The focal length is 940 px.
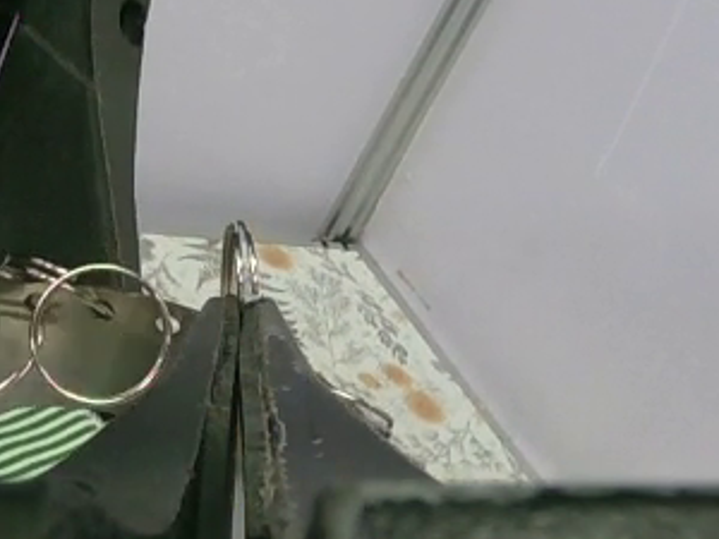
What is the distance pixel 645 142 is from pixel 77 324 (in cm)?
74.0

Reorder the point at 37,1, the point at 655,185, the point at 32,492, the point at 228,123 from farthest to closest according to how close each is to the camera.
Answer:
the point at 228,123, the point at 655,185, the point at 37,1, the point at 32,492

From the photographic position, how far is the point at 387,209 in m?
1.077

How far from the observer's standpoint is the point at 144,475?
0.080 m

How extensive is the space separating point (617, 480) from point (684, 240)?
0.212m

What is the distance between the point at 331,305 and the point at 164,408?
84.0 centimetres

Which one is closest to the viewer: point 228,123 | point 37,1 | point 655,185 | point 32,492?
point 32,492

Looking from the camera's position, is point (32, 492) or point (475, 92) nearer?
point (32, 492)

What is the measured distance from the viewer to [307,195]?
41.72 inches

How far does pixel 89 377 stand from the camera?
155 millimetres

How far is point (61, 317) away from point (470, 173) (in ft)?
2.777

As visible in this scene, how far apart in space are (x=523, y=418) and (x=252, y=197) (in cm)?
36.0

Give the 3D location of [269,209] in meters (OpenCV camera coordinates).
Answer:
(-0.102, -0.068, 1.044)

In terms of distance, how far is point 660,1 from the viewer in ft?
2.692

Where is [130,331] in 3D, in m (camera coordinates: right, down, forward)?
(-0.040, 0.011, 0.160)

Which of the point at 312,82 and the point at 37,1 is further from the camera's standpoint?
the point at 312,82

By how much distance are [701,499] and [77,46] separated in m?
0.167

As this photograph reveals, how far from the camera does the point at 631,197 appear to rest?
0.836 metres

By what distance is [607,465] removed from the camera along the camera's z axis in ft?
2.786

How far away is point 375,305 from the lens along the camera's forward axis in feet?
3.212

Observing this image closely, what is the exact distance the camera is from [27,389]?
0.503 feet

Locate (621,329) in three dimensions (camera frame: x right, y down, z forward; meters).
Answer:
(0.222, 0.050, 0.842)
